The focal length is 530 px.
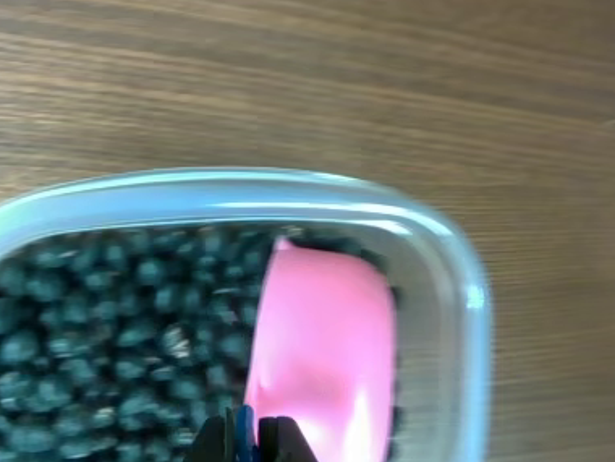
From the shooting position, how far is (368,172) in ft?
0.756

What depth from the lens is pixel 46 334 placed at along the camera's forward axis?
4.86 inches

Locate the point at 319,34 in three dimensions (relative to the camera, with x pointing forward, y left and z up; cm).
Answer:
(21.7, -0.4, 7.9)

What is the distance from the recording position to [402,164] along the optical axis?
23.7 centimetres

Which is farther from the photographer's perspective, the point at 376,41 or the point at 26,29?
the point at 376,41

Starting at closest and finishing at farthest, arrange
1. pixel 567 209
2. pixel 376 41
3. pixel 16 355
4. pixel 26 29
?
pixel 16 355 → pixel 26 29 → pixel 376 41 → pixel 567 209

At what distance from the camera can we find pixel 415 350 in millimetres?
247

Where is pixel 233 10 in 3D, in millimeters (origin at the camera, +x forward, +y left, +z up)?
(202, 29, 84)

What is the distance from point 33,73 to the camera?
6.83 inches

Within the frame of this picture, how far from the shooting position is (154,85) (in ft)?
0.627

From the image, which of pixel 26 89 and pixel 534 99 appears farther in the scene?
pixel 534 99

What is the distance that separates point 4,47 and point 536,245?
24.9cm

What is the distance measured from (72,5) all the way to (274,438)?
16.5 centimetres

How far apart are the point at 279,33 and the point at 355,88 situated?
0.039 meters

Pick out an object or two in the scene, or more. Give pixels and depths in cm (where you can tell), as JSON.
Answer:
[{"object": "clear tub", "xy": [452, 286]}, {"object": "black beans", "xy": [81, 367], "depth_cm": 12.5}, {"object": "pink scoop", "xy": [322, 349]}]

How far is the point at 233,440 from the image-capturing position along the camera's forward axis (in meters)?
0.084

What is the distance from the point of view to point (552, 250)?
27.7cm

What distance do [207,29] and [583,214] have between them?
0.686ft
